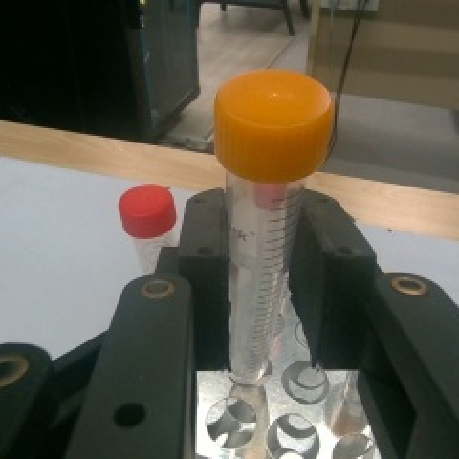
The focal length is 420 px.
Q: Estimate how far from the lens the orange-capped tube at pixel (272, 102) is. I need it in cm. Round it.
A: ~6 centimetres
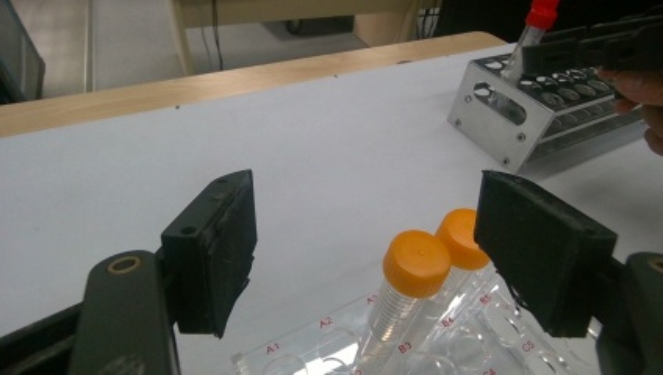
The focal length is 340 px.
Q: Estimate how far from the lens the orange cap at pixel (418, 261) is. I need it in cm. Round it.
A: ~11 centimetres
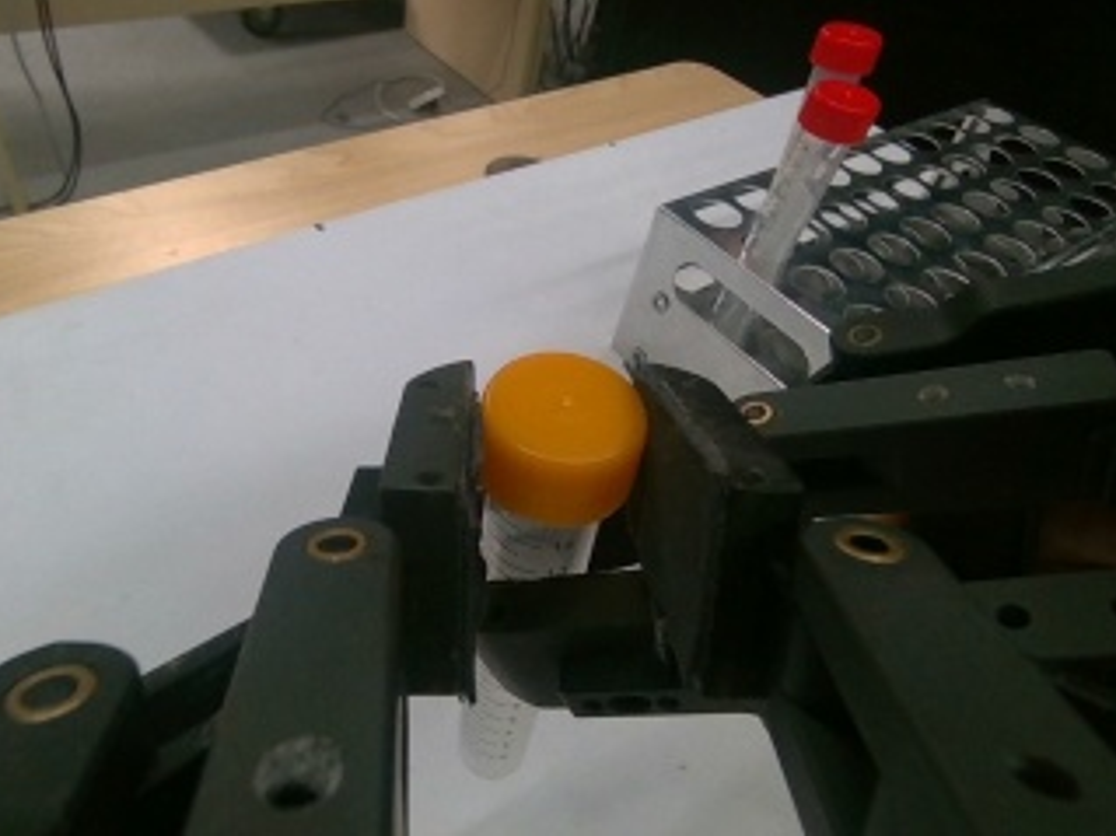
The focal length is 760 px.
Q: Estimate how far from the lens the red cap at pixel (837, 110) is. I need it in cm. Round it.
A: ~23 centimetres
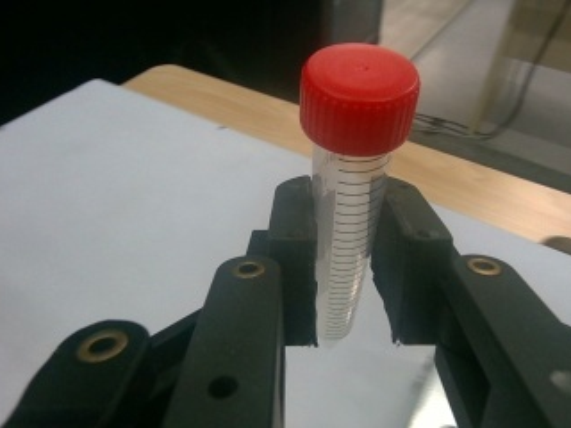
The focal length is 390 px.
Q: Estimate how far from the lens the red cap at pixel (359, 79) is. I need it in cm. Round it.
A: ~6 centimetres
